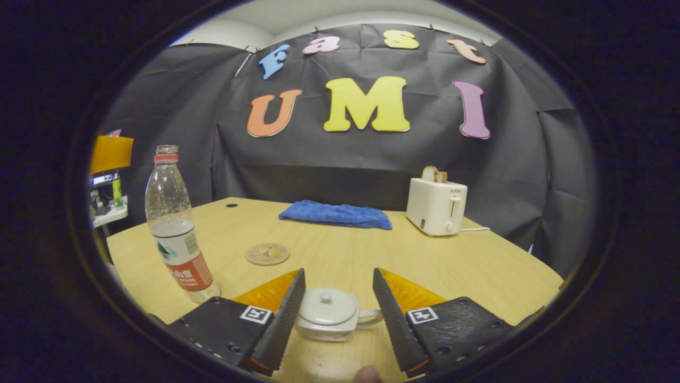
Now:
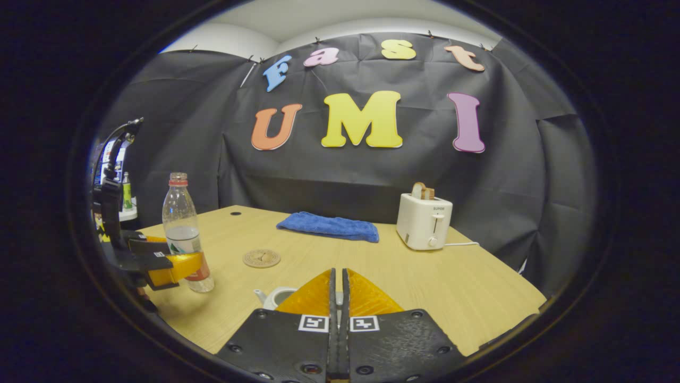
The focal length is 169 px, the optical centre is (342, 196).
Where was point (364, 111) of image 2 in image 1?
[369, 95]
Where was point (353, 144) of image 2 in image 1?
[358, 128]
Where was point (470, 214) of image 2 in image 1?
[479, 200]
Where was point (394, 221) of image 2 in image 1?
[403, 208]
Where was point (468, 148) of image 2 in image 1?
[474, 134]
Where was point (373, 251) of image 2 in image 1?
[389, 239]
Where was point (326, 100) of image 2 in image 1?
[328, 84]
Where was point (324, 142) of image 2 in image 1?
[327, 127]
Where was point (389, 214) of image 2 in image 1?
[397, 200]
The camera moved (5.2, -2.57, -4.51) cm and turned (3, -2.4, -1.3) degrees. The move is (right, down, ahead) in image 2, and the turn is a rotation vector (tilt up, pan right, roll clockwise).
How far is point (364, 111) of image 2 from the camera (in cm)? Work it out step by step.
In image 1: (369, 95)
Lens distortion: too large to triangulate
Estimated depth ≈ 66.9 cm
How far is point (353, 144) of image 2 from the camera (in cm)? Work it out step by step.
In image 1: (358, 128)
Lens distortion: too large to triangulate
Estimated depth ≈ 70.3 cm
